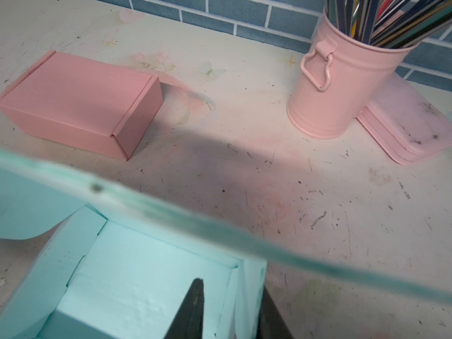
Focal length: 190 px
Prompt: Would cropping away the left half of the photo leave the pink box at column 82, row 102 in it?
A) yes
B) no
Response: B

Prompt: Should a person facing the camera turn right to look at the pink box at column 82, row 102?
A) no
B) yes
Response: B

Prompt: When packing items in order from the camera's right side to its left side, would the gripper be packed after the lid at column 417, row 125?
A) yes
B) no
Response: A

